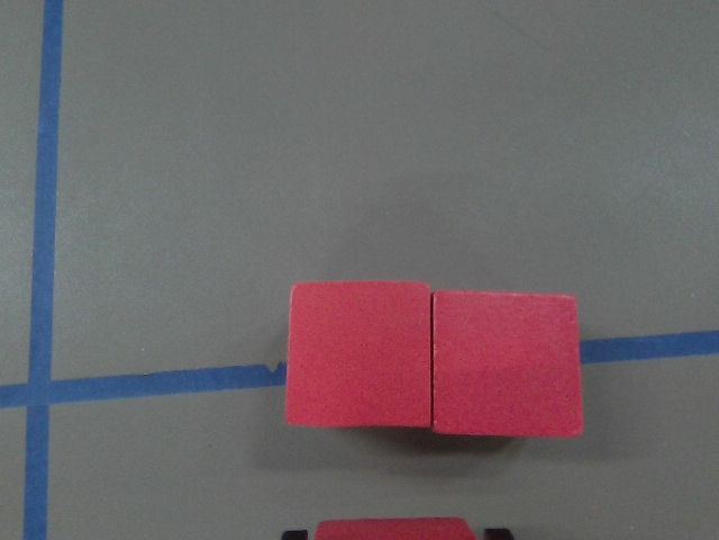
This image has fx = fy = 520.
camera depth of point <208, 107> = 25.4 cm
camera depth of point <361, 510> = 21.8 cm
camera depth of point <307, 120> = 25.2 cm
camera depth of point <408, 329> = 18.0 cm
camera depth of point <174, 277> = 23.8 cm
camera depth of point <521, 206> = 24.2 cm
